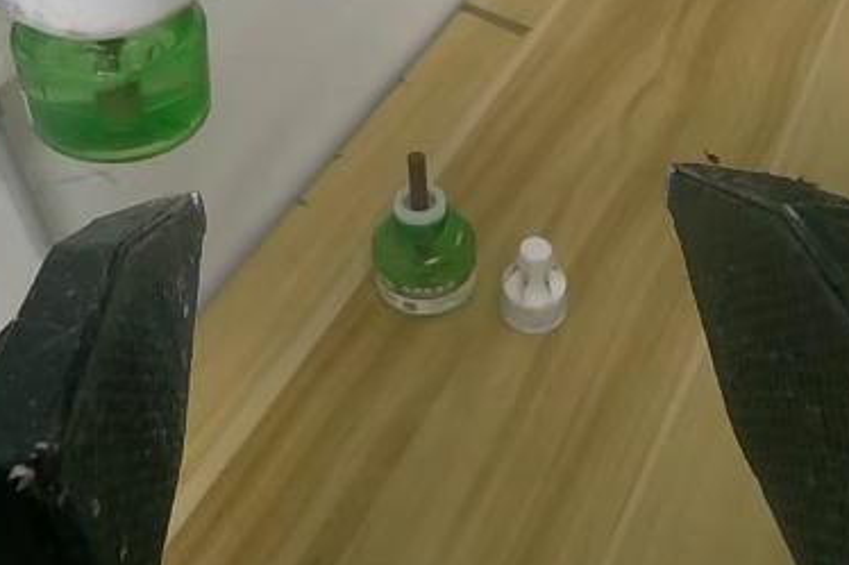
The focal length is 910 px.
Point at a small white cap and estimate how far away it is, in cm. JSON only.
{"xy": [534, 284], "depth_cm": 36.4}
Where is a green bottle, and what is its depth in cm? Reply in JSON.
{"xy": [423, 250], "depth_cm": 37.5}
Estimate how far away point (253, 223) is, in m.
0.457
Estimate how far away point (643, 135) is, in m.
0.445
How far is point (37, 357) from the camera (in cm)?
6.8
